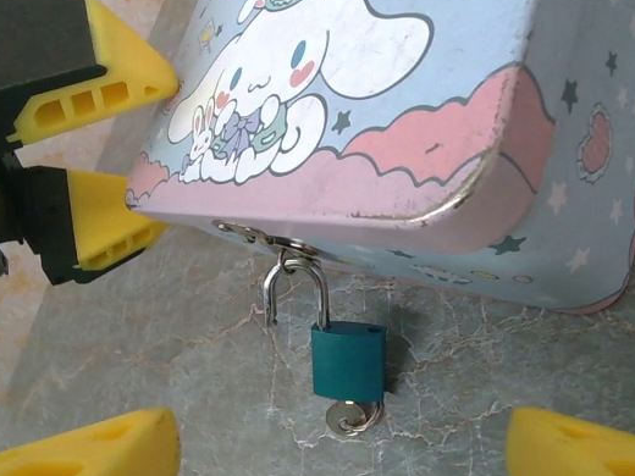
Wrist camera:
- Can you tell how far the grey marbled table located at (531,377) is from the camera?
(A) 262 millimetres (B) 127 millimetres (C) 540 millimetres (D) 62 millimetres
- (B)
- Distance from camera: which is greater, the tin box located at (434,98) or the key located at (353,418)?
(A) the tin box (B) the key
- (B)
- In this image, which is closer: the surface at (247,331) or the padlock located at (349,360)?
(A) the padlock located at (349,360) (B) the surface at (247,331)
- (A)
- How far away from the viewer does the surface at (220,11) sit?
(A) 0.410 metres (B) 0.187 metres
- (B)
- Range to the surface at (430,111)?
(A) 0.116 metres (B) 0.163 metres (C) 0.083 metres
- (C)
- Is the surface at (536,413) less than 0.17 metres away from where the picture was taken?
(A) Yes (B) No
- (A)
